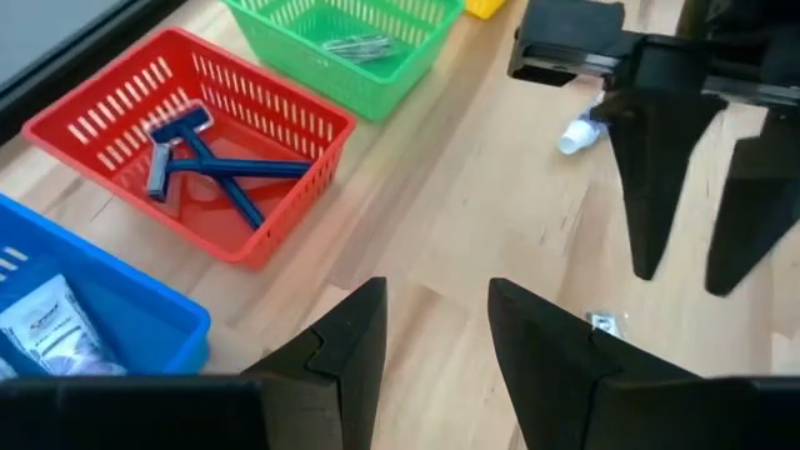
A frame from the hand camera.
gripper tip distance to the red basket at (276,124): 22 cm
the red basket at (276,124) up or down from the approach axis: up
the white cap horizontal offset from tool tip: right 12 cm
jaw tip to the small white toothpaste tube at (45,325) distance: 23 cm
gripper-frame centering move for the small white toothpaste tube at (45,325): left 21 cm / down 7 cm
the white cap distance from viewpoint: 31 cm
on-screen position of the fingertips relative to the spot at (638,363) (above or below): above
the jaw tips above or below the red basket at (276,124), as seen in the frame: below
